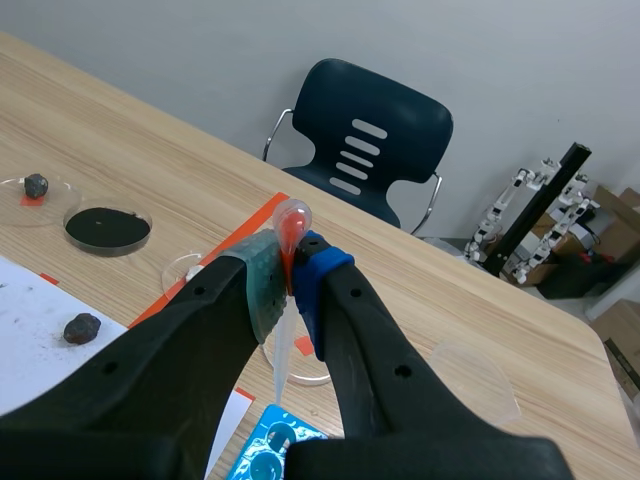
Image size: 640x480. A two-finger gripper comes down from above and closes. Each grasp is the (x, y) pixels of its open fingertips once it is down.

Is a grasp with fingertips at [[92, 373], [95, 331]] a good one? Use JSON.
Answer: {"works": false, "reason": "finger_hits_object"}

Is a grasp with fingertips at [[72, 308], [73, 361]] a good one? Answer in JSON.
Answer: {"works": true}

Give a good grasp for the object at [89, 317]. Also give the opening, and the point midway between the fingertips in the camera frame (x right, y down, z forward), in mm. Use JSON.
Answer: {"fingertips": [[47, 333], [116, 328]], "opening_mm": 52, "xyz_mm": [-210, 80, 335]}

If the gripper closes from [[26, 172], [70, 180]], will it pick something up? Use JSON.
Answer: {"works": false, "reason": "misses"}

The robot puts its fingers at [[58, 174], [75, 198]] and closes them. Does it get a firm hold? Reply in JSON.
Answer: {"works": false, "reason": "misses"}

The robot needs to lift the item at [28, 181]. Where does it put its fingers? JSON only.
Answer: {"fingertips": [[19, 185], [52, 196]]}

